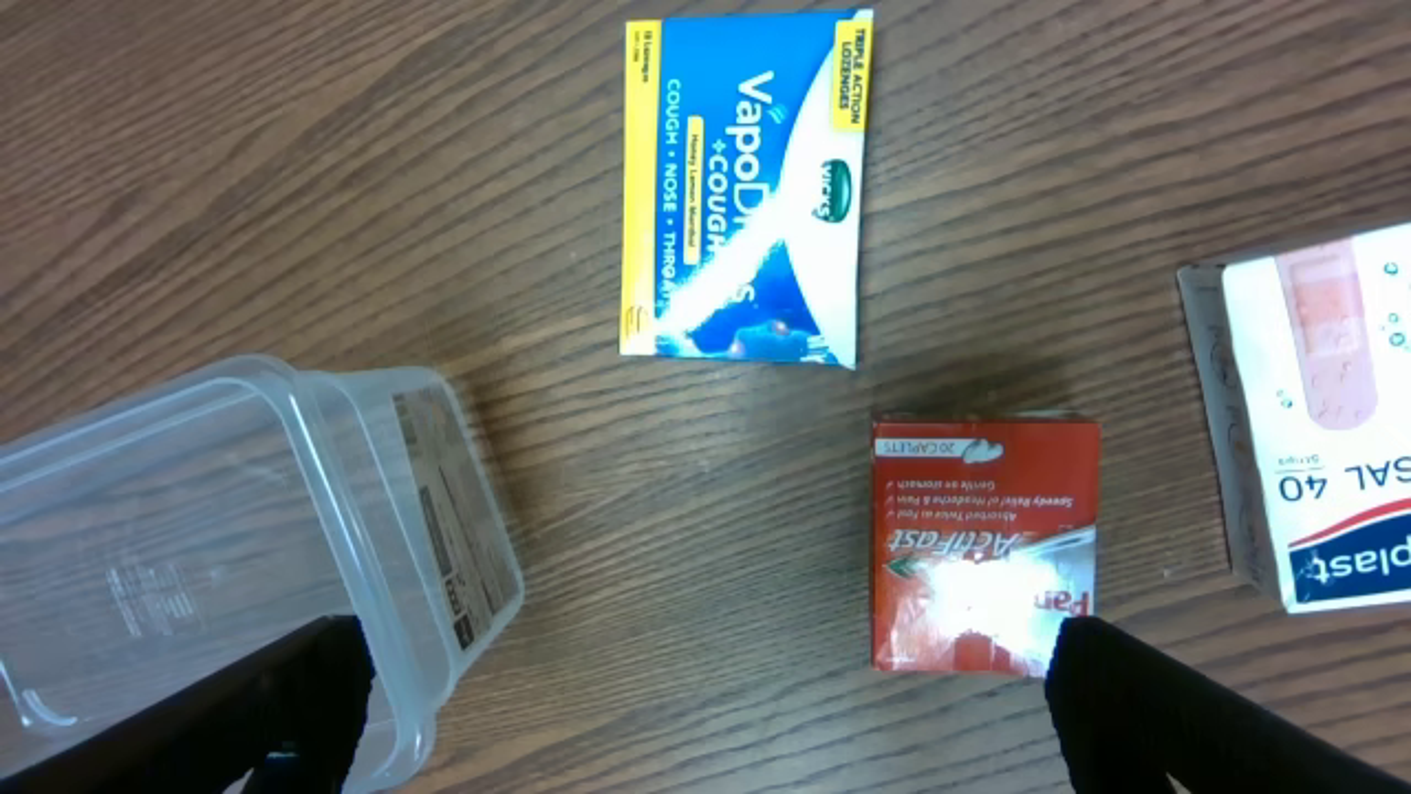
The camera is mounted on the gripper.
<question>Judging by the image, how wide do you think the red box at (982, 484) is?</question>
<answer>About 6.9 cm.</answer>
